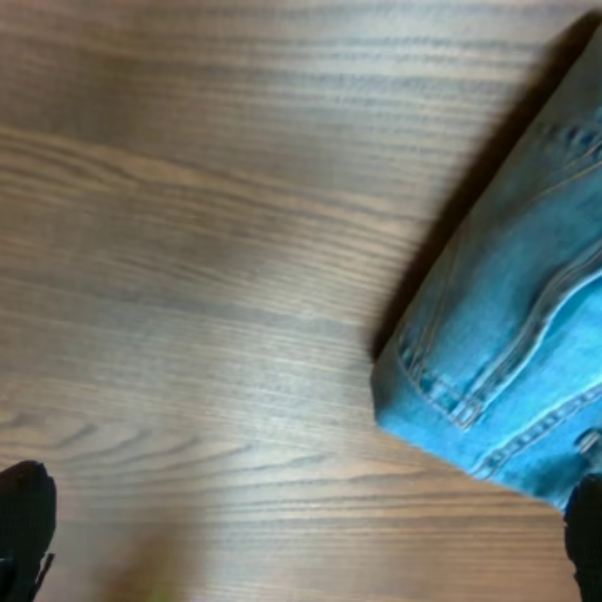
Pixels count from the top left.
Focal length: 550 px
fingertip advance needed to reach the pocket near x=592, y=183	15.5cm
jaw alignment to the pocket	11.7cm to the right, 1.8cm up
